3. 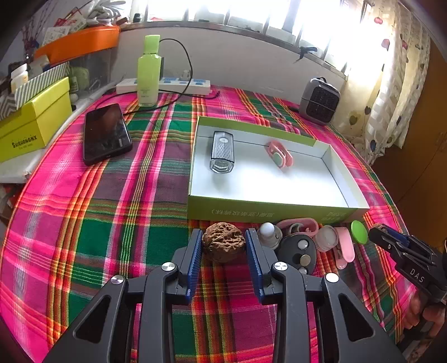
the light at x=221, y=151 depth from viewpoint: 19.7 cm
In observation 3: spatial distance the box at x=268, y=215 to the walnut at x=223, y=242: 6.8 cm
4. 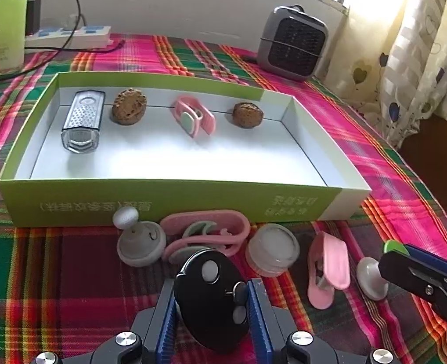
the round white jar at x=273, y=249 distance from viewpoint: 14.2 cm
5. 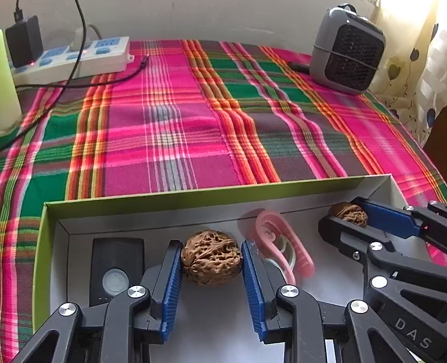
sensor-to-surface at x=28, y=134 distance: 16.1 cm
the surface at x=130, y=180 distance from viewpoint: 15.2 cm
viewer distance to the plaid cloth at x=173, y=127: 19.2 cm
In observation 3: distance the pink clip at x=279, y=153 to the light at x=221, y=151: 9.0 cm
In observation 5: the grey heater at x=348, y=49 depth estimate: 26.4 cm
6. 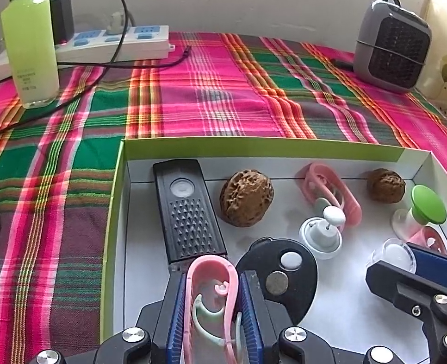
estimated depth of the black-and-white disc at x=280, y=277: 11.7 cm
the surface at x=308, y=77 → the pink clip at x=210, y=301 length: 31.1 cm
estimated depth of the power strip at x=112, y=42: 29.7 cm
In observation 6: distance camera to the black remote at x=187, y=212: 13.7 cm
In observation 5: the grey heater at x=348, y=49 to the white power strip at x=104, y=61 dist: 32.9 cm
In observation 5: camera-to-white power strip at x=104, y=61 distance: 22.7 cm
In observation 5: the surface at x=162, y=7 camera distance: 34.4 cm
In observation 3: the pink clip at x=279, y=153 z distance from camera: 23.4 cm
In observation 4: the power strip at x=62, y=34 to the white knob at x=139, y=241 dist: 40.7 cm
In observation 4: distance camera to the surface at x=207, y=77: 34.7 cm
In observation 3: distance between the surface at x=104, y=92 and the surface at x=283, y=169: 51.4 cm
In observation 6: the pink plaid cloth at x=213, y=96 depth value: 25.6 cm
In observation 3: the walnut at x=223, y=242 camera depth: 10.5 cm
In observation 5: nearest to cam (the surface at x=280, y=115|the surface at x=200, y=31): The surface at x=280, y=115
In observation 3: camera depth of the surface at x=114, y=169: 17.9 cm
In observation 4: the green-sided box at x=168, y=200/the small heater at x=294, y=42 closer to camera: The green-sided box
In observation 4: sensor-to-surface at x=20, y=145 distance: 12.5 cm
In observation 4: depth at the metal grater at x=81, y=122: 16.6 cm
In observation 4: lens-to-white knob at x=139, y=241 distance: 12.1 cm
